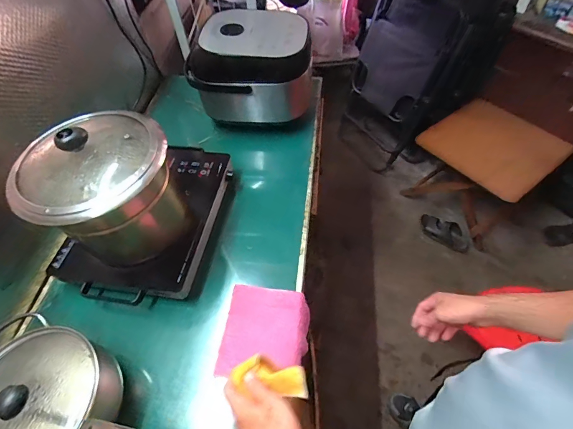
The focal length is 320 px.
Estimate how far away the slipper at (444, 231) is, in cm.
167.6
